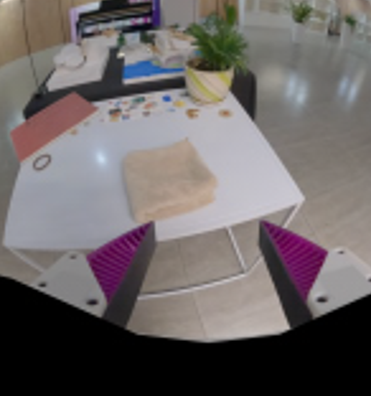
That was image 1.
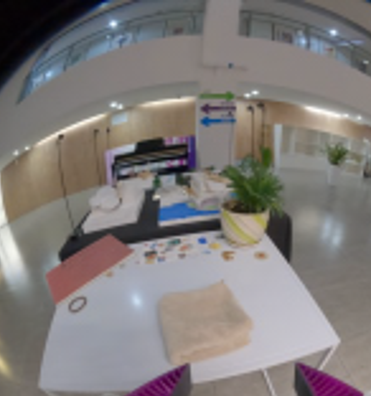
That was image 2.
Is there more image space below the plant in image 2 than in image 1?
no
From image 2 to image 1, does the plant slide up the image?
yes
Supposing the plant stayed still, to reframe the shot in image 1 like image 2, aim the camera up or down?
up
